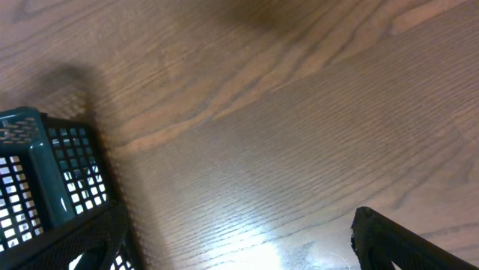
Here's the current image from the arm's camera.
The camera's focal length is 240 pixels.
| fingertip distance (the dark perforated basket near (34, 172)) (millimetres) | 351 |
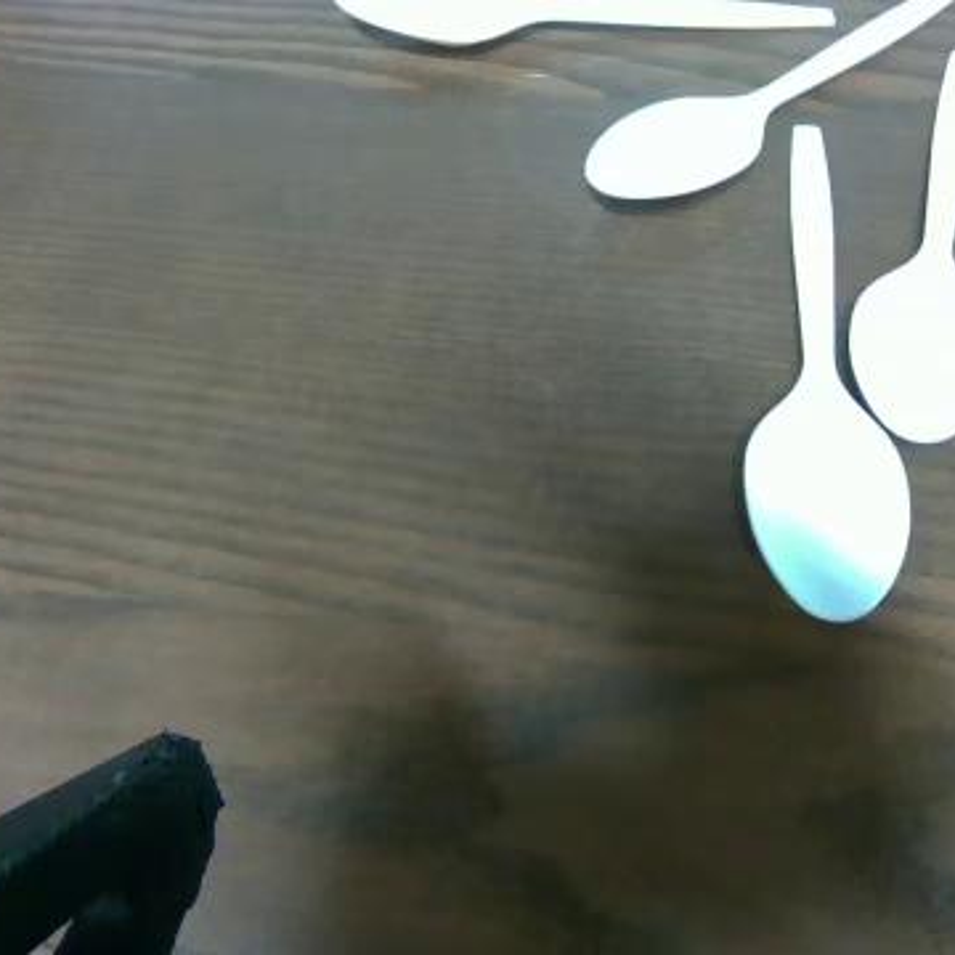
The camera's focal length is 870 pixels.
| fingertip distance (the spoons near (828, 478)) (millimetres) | 125 |
